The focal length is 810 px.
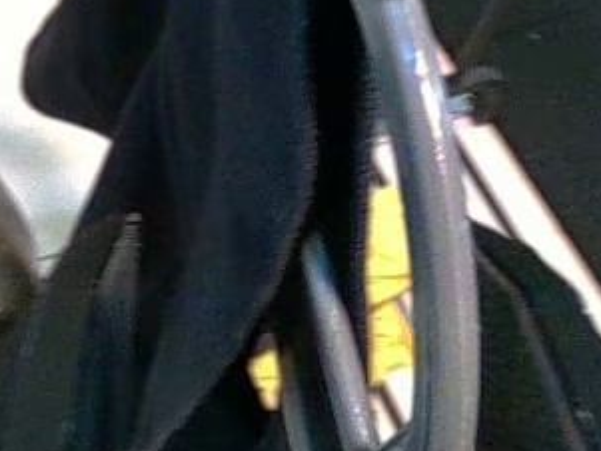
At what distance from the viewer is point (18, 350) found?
0.271ft

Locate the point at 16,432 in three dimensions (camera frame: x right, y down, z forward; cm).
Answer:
(-2.5, 1.8, 7.2)

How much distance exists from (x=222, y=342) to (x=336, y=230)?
1.12 inches

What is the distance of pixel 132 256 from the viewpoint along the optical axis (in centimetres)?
9.9

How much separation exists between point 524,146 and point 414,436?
1002 mm

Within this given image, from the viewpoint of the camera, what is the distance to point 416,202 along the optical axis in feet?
0.238

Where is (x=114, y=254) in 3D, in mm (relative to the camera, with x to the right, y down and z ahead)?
(-22, 3, 94)

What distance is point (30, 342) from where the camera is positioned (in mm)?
82

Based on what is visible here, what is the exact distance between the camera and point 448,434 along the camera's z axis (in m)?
0.079

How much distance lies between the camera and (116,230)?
0.097m

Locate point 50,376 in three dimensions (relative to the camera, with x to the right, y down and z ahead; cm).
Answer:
(-2.4, 1.4, 7.7)

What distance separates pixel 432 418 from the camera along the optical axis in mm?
79

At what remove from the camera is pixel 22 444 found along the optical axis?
0.234 feet

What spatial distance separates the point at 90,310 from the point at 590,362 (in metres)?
0.049

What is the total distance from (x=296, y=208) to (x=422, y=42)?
0.037 metres

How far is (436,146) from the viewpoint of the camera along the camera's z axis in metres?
0.070
